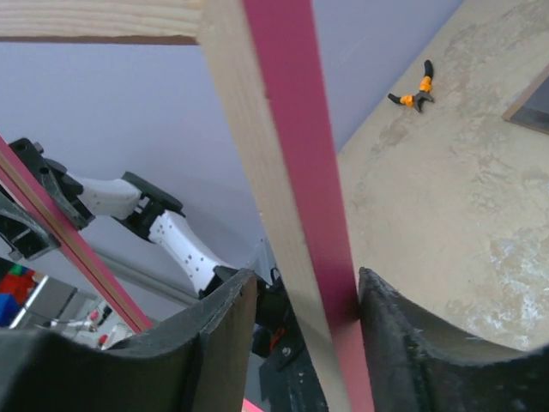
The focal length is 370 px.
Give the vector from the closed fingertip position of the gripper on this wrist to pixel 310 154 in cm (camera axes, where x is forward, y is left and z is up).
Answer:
(-5.8, 0.4, 4.1)

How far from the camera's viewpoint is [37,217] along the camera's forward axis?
33.7cm

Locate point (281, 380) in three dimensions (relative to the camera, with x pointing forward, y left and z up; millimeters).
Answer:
(568, -12, -268)

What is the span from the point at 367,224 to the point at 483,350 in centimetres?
54.9

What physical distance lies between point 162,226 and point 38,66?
0.37 metres

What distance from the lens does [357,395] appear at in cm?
14.8

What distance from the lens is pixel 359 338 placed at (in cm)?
13.5

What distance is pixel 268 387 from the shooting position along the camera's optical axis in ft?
1.93

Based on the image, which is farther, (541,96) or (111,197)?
(111,197)

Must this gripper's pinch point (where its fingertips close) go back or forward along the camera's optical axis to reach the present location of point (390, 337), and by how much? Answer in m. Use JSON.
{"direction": "back", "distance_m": 0.061}

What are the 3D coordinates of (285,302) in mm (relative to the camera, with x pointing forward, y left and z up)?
(640, -19, -166)

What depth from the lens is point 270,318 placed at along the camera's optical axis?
2.050ft

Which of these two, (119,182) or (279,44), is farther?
(119,182)

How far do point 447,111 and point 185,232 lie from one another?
1.621ft

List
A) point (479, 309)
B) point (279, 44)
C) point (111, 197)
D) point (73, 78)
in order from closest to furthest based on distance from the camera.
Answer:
point (279, 44) → point (479, 309) → point (111, 197) → point (73, 78)

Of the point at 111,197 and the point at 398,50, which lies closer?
the point at 111,197

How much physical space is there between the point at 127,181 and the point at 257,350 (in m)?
0.40

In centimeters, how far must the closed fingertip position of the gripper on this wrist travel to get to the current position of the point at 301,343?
45.9

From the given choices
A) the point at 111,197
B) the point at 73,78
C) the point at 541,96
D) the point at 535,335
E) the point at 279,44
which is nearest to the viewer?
the point at 279,44

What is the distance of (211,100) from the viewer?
0.78 metres

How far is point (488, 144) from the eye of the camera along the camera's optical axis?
18.08 inches

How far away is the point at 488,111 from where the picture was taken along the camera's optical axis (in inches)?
19.41

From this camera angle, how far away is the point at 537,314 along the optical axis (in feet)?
1.00

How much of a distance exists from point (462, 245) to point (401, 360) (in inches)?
15.18

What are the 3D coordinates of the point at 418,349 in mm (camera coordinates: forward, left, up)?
(66, -27, -27)

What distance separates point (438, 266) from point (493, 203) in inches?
3.77

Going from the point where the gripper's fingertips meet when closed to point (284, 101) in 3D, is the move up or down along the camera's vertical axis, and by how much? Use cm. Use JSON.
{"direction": "up", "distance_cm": 5.0}
